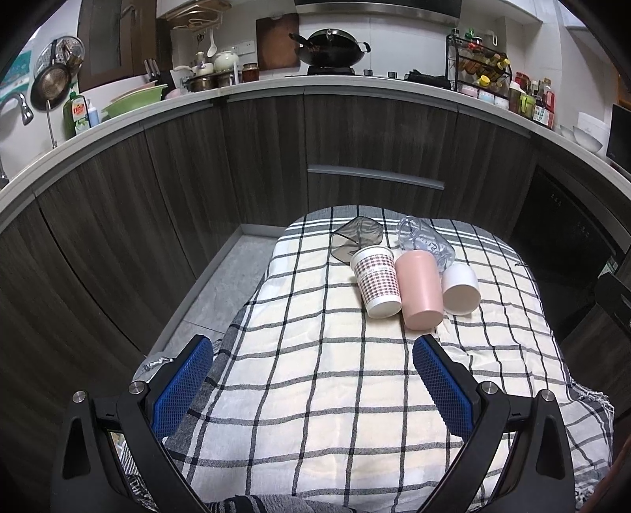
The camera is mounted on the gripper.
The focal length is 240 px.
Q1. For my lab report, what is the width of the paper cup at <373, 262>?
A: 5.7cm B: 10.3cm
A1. A

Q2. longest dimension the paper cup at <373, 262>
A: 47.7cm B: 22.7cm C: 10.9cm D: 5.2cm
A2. C

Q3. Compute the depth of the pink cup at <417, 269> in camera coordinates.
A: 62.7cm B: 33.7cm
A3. B

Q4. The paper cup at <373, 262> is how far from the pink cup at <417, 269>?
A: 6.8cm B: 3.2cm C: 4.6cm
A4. A

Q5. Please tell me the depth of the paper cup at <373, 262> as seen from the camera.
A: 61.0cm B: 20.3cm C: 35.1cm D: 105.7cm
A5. C

